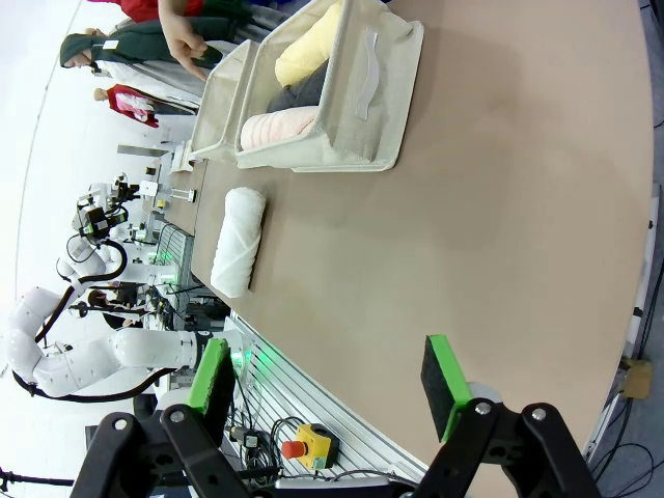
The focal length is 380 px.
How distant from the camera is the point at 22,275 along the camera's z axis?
11.577 ft

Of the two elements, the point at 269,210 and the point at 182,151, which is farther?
the point at 182,151

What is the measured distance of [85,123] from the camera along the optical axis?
3929mm

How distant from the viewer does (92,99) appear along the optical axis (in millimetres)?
3959

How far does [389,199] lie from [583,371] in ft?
0.979

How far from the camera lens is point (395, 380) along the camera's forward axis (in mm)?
411

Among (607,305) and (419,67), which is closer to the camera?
(607,305)

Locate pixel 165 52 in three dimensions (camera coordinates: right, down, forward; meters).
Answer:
(-0.887, -1.080, 1.650)

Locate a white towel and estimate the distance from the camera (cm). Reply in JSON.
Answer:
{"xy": [240, 242], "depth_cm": 70.9}

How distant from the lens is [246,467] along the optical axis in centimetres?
98.3

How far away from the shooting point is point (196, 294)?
2200 millimetres

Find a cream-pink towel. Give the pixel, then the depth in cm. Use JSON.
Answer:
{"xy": [278, 127], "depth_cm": 49.7}

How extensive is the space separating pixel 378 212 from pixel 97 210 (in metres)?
0.882

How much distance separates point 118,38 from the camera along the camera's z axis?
1.522 metres

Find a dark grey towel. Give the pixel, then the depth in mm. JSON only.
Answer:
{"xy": [292, 99], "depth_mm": 535}

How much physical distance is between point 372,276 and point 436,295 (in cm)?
10.4

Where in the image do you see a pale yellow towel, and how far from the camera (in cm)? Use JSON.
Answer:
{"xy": [306, 53], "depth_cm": 49.1}

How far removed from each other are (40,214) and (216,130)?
4364mm

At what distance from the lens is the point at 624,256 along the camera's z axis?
229mm

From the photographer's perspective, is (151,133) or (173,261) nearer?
(173,261)

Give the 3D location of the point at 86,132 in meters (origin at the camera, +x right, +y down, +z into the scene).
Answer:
(-3.193, -1.610, 3.955)
